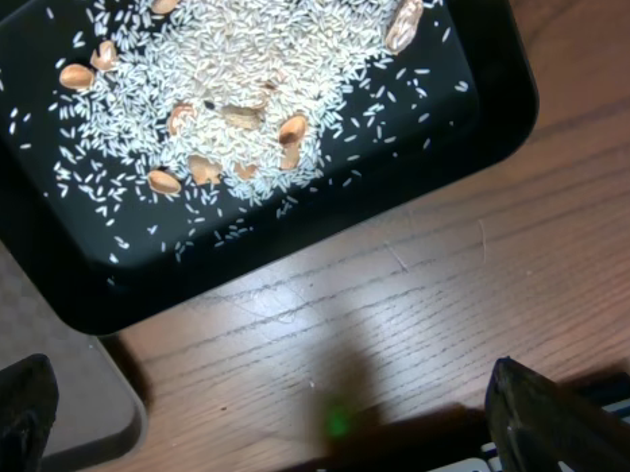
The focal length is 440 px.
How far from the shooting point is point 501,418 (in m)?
0.092

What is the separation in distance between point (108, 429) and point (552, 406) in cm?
33.3

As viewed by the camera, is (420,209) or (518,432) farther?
(420,209)

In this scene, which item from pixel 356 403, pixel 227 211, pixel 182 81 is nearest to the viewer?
pixel 182 81

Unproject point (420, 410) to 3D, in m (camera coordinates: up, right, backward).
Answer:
(-0.122, 0.073, -0.316)

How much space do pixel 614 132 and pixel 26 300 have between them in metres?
0.367

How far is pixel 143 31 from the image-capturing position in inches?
8.63

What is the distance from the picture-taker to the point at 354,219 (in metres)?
0.229

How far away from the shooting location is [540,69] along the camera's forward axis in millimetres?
236

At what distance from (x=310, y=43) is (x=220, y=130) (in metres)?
0.065

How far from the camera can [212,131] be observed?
23.6 cm

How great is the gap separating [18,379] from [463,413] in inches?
11.92

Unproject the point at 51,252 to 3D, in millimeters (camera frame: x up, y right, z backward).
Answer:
(-10, -158, -246)

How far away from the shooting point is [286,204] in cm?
25.6

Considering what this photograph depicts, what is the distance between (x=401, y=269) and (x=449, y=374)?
8.7cm

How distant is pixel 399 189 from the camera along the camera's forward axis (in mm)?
233

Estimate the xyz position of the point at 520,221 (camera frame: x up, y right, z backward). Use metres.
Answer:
(0.008, 0.117, -0.266)

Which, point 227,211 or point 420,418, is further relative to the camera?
point 420,418

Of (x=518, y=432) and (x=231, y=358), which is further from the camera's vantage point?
(x=231, y=358)

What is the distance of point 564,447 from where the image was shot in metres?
0.074

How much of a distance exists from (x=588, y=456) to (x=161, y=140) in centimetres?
22.9

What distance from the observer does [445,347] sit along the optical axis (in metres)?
0.297

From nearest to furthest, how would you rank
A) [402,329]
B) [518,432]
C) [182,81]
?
[518,432] → [182,81] → [402,329]
